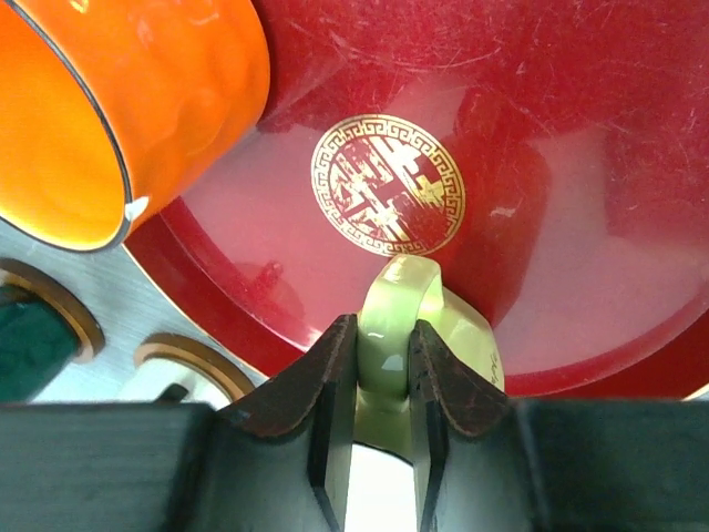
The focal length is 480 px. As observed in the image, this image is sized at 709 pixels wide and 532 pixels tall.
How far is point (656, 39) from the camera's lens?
134 millimetres

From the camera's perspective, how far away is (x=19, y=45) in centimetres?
16.9

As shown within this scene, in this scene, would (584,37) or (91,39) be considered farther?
(584,37)

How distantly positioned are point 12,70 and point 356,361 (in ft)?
0.500

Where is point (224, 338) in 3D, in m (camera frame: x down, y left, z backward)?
(0.044, 0.078, -0.296)

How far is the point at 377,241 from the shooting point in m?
0.227

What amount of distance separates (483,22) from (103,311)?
355 millimetres

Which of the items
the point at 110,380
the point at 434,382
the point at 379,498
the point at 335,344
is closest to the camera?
the point at 434,382

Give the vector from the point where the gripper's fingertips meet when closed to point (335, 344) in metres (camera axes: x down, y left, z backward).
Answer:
(0.000, 0.013, 0.032)

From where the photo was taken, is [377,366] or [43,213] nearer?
[377,366]

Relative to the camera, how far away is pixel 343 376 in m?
0.113

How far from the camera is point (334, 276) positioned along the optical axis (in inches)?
10.02

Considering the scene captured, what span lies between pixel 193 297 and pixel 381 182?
0.483 ft

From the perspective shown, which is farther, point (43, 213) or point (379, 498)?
point (43, 213)

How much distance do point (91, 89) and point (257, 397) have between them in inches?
3.44

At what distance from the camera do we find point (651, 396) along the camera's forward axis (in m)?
0.198

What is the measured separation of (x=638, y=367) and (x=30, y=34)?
10.76 inches

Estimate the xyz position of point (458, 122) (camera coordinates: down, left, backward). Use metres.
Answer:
(-0.053, -0.038, -0.175)

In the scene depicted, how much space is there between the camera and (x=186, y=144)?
0.499ft

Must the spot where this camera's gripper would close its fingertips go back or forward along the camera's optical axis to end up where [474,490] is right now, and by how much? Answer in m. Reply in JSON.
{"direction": "back", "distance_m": 0.095}

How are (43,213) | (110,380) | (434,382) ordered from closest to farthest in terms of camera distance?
(434,382)
(43,213)
(110,380)

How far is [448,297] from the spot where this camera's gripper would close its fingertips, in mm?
63

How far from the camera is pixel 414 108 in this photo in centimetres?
17.8

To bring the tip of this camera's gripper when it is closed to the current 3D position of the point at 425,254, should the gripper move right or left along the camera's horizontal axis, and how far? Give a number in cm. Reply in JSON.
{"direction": "right", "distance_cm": 2.5}

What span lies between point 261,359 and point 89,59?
210 mm

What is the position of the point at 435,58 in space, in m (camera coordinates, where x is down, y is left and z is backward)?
(-0.072, -0.028, -0.164)

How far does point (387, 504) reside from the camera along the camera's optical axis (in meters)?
0.138
